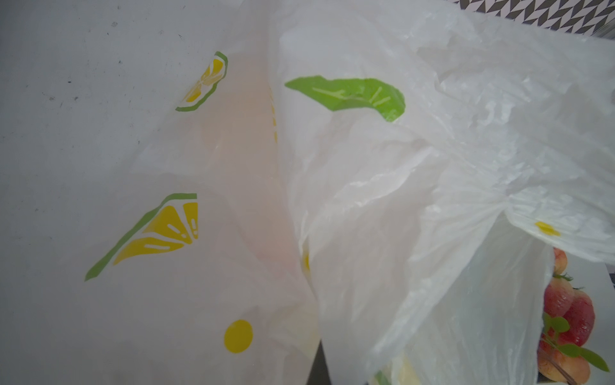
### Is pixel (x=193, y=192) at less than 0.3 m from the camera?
yes

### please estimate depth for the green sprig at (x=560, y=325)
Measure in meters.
That's 0.256 m.

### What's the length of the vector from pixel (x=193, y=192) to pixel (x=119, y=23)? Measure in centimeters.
About 19.2 cm, straight-line.

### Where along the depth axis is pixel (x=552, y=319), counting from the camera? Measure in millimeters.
Depth: 261 mm.

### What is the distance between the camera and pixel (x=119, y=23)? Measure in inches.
9.0 in from the camera.

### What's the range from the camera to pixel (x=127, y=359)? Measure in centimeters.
It's roughly 15.6 cm from the lens.

